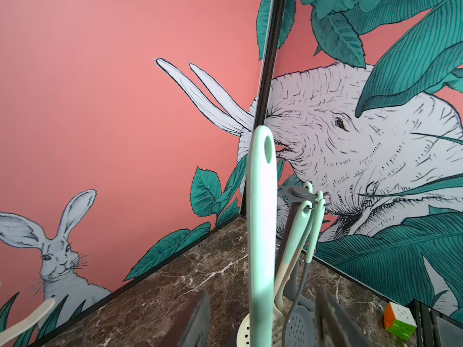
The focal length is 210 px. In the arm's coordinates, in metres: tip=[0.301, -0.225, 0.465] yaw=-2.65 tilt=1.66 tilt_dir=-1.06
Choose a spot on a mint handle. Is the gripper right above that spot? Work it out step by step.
Mint handle: pixel (260, 226)
Where the gripper would land: below the image
Offset right in the image ≈ -0.006 m
Offset up in the image ≈ -0.016 m (as if seen from straight overhead; perspective puts the point's pixel above the landing spot)
Image right, in the arm's axes = (cos(yaw), sin(yaw)) = (cos(-2.65), sin(-2.65)) = (-0.882, -0.472)
Image up, in the arm's axes = (-sin(yaw), cos(yaw)) = (0.472, -0.882)
Move = offset right × image right + offset up × image up = -0.006 × (-0.882, -0.472) + (-0.016) × (0.472, -0.882) = (-0.002, 0.017) m
Target = tip + move = (0.301, -0.225) + (-0.002, 0.017) = (0.299, -0.208) m
Distance to move = √((-0.002)² + 0.017²) = 0.017 m
Lined up (within 0.02 m)? 0.017 < 0.02, so yes
